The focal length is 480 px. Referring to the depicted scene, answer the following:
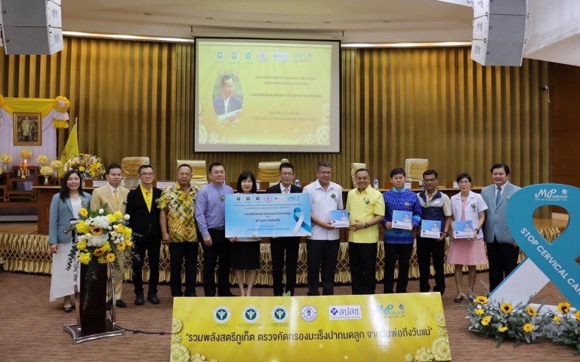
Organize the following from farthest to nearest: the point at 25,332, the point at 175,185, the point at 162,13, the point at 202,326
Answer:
the point at 162,13 → the point at 175,185 → the point at 25,332 → the point at 202,326

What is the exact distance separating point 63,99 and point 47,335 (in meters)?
6.61

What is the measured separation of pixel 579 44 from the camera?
691cm

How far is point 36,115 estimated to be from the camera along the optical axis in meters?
9.26

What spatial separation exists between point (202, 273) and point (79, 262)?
188 centimetres

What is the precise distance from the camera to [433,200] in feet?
15.5

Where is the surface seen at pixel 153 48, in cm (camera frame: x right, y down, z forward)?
(-282, -274, 991)

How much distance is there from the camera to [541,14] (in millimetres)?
7266

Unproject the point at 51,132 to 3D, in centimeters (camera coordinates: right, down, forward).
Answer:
(-466, -95, 938)

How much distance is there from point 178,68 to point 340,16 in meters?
3.43

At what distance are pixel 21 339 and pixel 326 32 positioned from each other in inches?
309

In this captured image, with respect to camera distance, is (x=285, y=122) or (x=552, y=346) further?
(x=285, y=122)

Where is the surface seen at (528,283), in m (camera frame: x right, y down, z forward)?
(1.93, 0.83, 3.89)

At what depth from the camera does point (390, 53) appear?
10305 mm

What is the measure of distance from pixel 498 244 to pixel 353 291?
1467 mm

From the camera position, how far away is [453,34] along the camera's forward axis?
959 cm

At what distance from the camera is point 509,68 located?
410 inches

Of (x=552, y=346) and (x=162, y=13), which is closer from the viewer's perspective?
(x=552, y=346)

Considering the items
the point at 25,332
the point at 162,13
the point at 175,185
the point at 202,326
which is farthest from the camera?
the point at 162,13

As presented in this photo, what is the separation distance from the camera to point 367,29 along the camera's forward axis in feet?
31.2

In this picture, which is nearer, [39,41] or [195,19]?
[39,41]

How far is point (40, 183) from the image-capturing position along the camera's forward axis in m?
9.05

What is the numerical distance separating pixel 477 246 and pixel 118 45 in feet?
26.8
